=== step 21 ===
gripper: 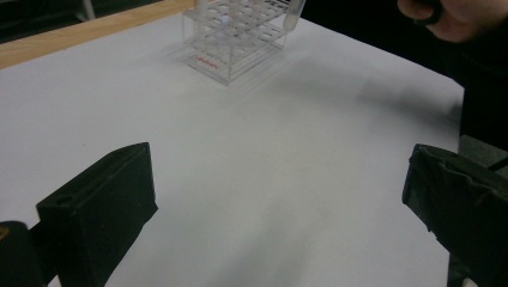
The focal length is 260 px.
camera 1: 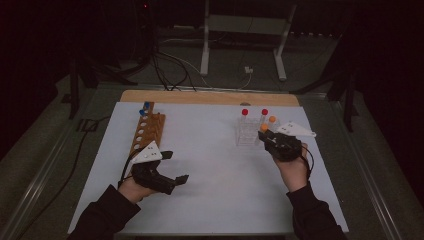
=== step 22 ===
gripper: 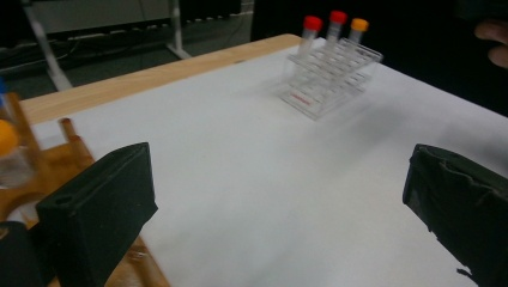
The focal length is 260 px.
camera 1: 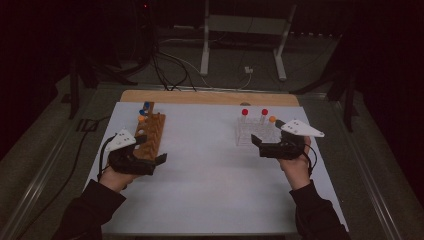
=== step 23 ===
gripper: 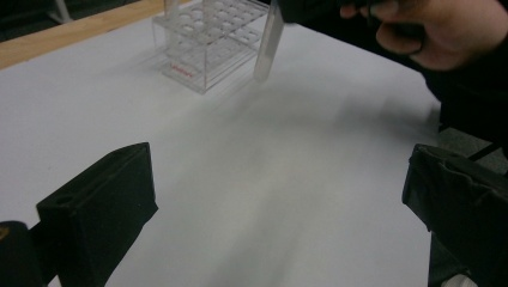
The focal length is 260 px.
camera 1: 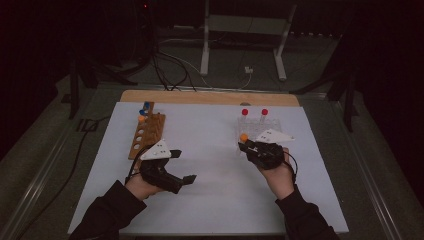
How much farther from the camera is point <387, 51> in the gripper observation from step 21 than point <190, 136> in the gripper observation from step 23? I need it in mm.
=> 279mm
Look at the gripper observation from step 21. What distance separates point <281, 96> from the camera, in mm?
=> 353mm
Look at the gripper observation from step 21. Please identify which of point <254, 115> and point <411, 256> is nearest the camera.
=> point <411, 256>
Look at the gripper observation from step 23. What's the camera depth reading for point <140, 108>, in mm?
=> 304mm
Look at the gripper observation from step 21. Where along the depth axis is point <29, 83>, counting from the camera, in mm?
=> 296mm
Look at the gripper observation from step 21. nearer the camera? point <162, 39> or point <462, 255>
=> point <462, 255>
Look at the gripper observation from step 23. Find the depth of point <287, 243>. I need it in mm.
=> 223mm
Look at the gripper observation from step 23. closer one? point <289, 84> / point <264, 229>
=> point <264, 229>
